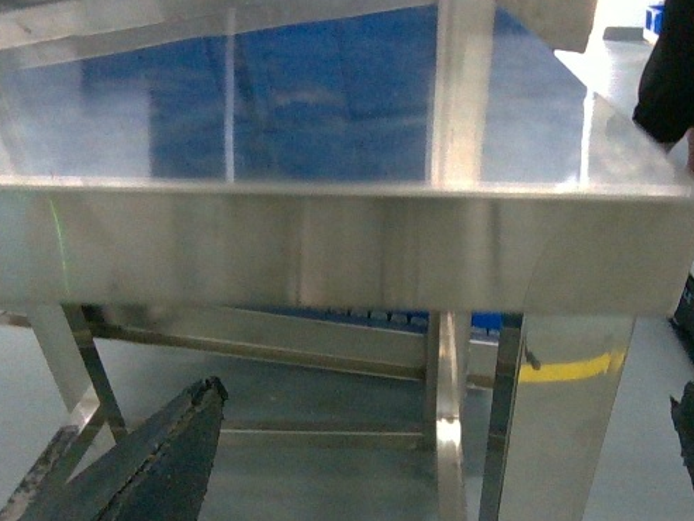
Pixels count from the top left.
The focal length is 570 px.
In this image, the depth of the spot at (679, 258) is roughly 6.7 in.
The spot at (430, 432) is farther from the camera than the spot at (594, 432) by 32.5 in.
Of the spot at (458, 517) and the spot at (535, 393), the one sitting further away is the spot at (458, 517).
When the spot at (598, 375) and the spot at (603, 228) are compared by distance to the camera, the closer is the spot at (603, 228).
